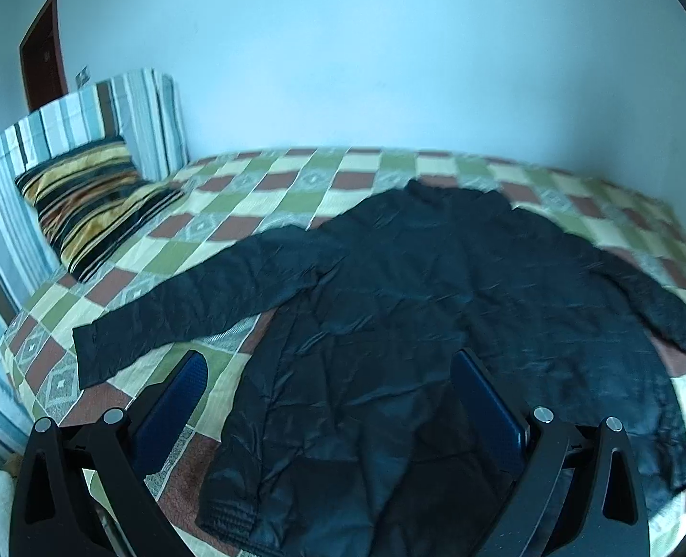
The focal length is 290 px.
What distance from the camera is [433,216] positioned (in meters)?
0.485

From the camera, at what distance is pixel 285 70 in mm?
737

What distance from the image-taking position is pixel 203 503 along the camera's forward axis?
14.7cm

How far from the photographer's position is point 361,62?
0.674m

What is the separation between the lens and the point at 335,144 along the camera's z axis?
2.826 feet

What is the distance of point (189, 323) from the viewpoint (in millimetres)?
345

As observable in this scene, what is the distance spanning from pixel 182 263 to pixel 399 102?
702 mm

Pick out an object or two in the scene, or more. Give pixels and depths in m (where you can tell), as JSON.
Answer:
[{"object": "black quilted jacket", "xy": [406, 306], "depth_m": 0.334}, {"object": "checked bedspread", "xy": [244, 201], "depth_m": 0.657}, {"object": "brown door", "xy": [43, 58]}, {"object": "striped headboard", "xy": [5, 201]}, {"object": "striped pillow", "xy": [91, 201], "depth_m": 0.531}]

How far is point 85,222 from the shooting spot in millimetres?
503

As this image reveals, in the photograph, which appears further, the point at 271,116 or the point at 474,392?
the point at 271,116

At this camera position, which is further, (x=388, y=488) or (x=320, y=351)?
(x=320, y=351)

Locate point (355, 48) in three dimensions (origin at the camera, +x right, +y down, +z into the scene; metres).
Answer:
(0.043, -0.647, 0.649)

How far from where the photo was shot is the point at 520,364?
10.36 inches

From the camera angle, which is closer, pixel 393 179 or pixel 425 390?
pixel 425 390

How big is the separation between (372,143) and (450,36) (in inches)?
16.43

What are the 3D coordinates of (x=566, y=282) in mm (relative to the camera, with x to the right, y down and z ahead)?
(326, 7, 341)

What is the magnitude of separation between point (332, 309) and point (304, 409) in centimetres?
14.0

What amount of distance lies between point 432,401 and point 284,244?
31.4cm
